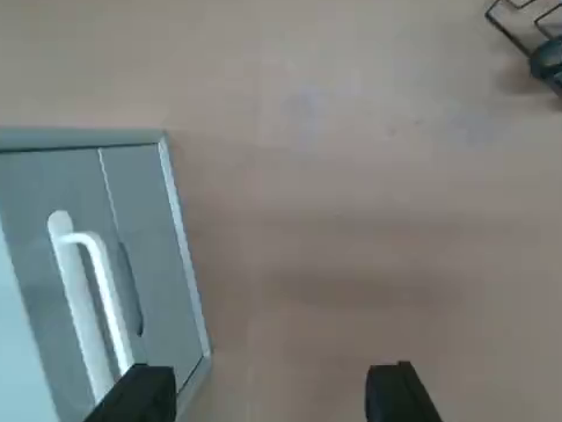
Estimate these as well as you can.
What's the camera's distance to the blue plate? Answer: blue plate not found
